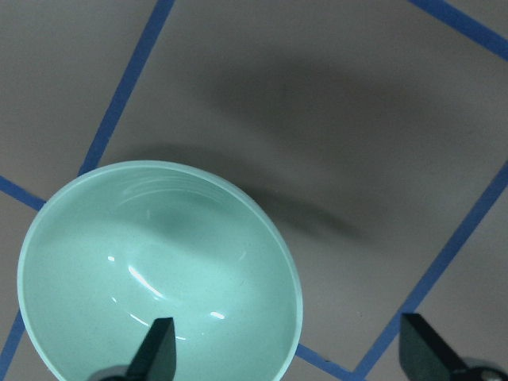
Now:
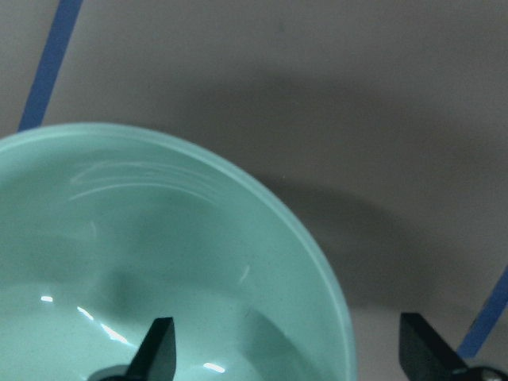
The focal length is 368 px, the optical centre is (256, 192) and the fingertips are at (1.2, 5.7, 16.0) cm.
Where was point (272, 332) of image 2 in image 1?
[258, 297]
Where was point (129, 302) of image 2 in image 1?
[161, 266]
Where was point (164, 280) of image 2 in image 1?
[186, 254]
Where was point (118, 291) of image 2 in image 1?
[154, 258]
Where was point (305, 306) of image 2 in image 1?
[276, 285]
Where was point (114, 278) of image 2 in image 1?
[152, 249]
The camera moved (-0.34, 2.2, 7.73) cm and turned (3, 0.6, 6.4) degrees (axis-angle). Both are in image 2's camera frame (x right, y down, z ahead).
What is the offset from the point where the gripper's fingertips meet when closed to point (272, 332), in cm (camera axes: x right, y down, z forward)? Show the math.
In image 1: (258, 297)
Lens distortion: small, but the point shifts too little to triangulate reliably
Depth ≈ 16.8 cm
Right of the camera = (x − centre x) × depth ÷ focal length = (272 − 256) × 16.8 ÷ 368 = 0.7 cm
Down from the camera = (y − centre y) × depth ÷ focal length = (332 − 192) × 16.8 ÷ 368 = 6.4 cm
From the fingertips = (right, down, depth) − fingertips = (0.7, 6.4, 16.8) − (1.2, 5.7, 16.0) = (-0.5, 0.7, 0.8) cm
Between the fingers? maybe
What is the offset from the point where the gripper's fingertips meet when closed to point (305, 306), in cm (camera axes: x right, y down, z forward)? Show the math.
In image 1: (276, 285)
Lens distortion: small
Without the rotation = (276, 285) rotated by (-3, -0.6, -6.4) degrees = (284, 303)
Shift in x = 284 − 305 = -21 px
Pixels from centre = 284 − 256 = 28 px
Depth = (focal length × move right − pixels from centre × move ahead) ÷ shift = (368 × (-0.34) − 28 × 7.73) ÷ (-21) = (-125.12 − 216.44) ÷ (-21) = -341.56 ÷ (-21) = 16.3 cm
Right of the camera = (x − centre x) × depth ÷ focal length = (305 − 256) × 16.3 ÷ 368 = 2.2 cm
Down from the camera = (y − centre y) × depth ÷ focal length = (306 − 192) × 16.3 ÷ 368 = 5.0 cm
From the fingertips = (right, down, depth) − fingertips = (2.2, 5.0, 16.3) − (1.2, 5.7, 16.0) = (1.0, -0.7, 0.3) cm
Between the fingers? yes
